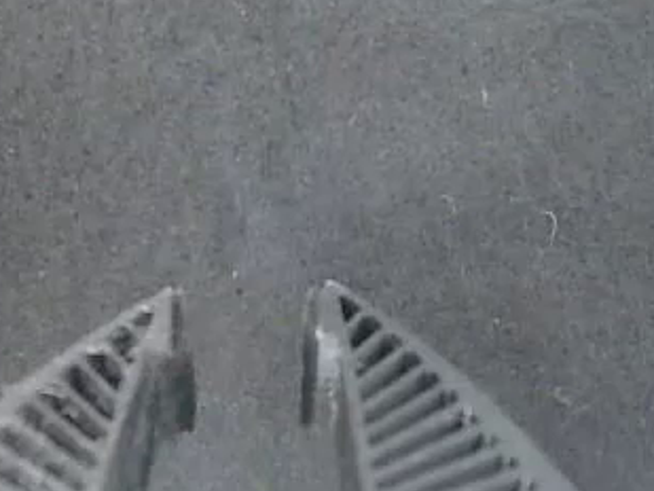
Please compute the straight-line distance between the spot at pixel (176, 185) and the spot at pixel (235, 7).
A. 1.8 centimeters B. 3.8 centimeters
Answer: B.
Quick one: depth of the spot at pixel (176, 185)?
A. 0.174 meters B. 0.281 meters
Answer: A.
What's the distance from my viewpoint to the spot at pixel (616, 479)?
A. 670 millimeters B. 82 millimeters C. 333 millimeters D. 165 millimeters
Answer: D.
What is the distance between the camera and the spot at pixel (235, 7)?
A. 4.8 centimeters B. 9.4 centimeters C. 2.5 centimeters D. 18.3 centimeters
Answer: D.
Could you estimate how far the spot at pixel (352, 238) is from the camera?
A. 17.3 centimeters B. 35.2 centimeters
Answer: A.
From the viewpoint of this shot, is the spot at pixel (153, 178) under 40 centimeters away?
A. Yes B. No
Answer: A.
